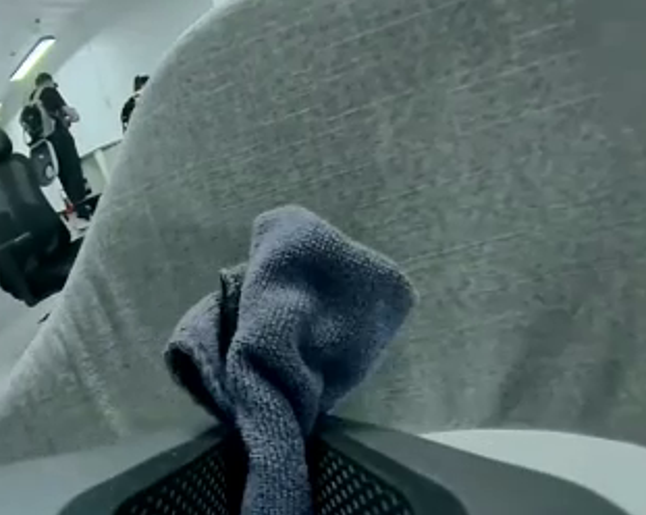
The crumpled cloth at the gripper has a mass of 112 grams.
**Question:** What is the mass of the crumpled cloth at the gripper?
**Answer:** The crumpled cloth has a mass of 112 grams.

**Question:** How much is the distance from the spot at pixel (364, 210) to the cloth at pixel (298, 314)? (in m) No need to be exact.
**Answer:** 0.07 metres

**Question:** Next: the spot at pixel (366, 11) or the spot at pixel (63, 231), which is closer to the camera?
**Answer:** the spot at pixel (366, 11)

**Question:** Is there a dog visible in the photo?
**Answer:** No, there is no dog visible in the photo.

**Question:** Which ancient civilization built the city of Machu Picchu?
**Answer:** The Inca civilization

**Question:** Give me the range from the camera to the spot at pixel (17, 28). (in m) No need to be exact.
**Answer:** 2.13 metres

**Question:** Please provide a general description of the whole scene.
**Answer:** A crumpled blue-grey cloth appears at the dark gripper in the foreground, in front of a broad grey surface with a woven look. In the background on the left, there are people in dark clothing and a black chair. The room has pale walls and a lit ceiling light.

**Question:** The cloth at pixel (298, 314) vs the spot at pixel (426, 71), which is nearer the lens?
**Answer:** the cloth at pixel (298, 314)

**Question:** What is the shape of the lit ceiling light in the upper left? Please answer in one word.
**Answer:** Rectangular

